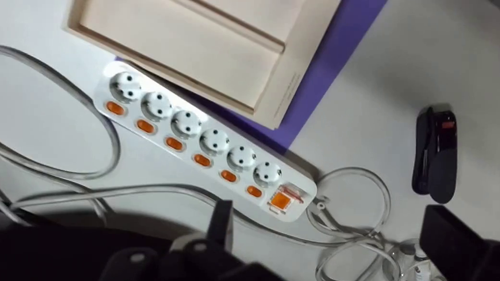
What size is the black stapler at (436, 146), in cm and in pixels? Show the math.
Real size ≈ 11.9 cm
Edges: (432, 198), (439, 112)
Apparent size = sqrt((439 - 432)^2 + (198 - 112)^2) = 86 px
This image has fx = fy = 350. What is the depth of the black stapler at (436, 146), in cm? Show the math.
Depth = focal length * real size / apparent size = 350 * 11.9 / 86 = 48.4 cm
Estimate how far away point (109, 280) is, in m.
0.10
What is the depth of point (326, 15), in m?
0.44
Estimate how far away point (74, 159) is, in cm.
50.2
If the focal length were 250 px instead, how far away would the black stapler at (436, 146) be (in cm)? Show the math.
Depth = focal length * real size / apparent size = 250 * 11.9 / 86 = 34.6 cm
